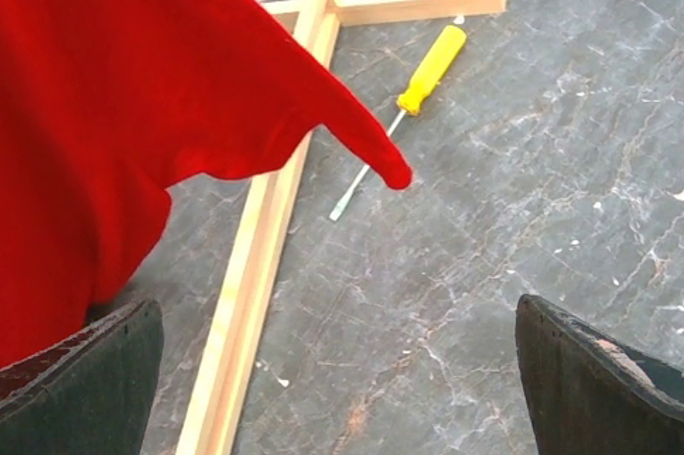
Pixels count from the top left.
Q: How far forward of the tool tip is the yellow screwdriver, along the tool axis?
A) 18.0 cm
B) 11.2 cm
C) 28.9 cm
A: C)
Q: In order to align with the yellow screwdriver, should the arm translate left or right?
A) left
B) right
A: B)
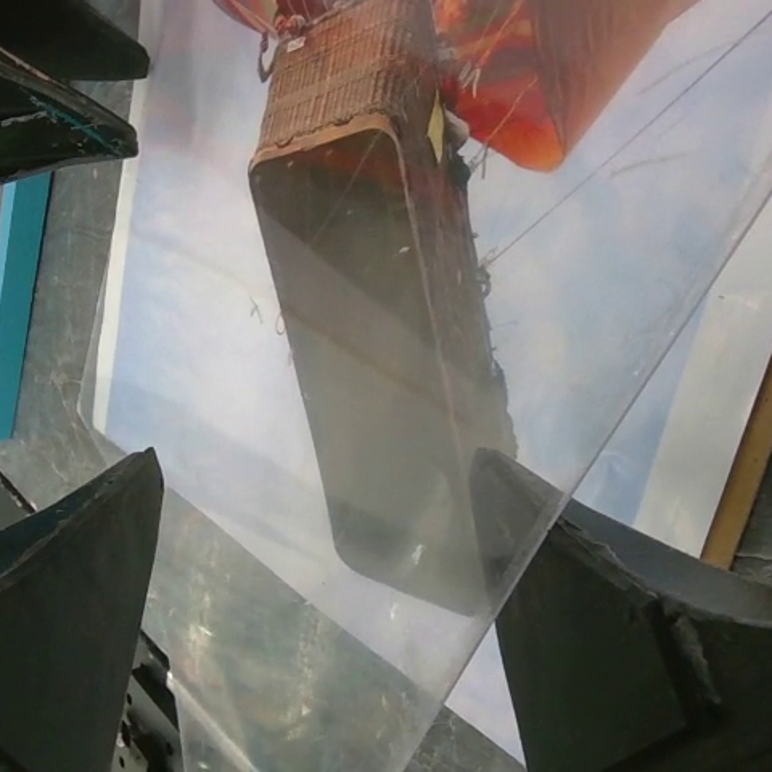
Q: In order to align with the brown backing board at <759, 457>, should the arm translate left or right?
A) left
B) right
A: B)
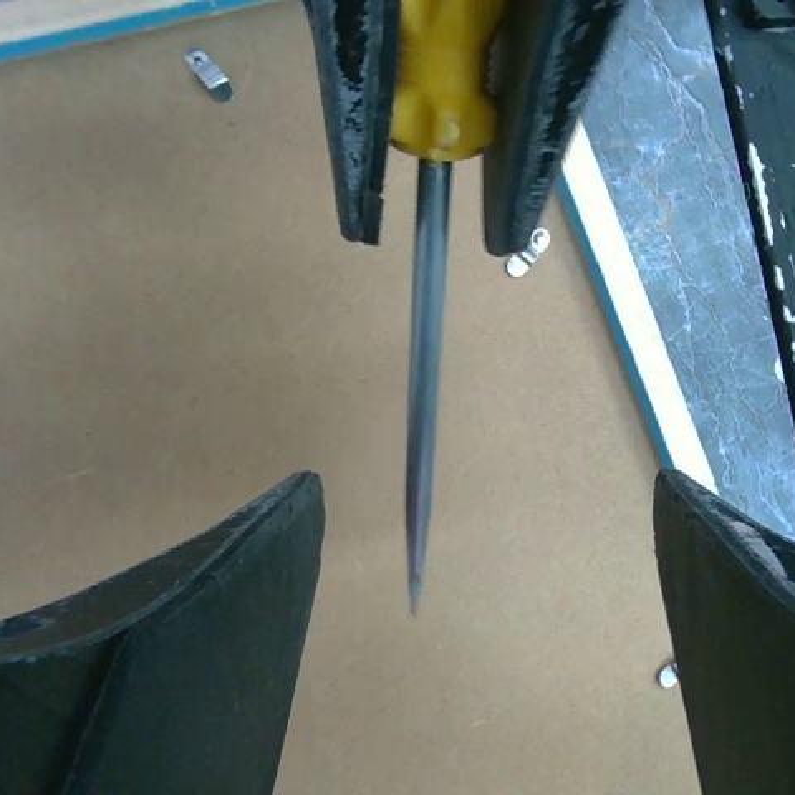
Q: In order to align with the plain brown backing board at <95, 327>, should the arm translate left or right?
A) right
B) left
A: B)
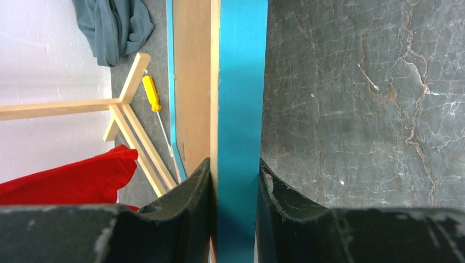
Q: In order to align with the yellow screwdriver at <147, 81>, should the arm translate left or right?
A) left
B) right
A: A)
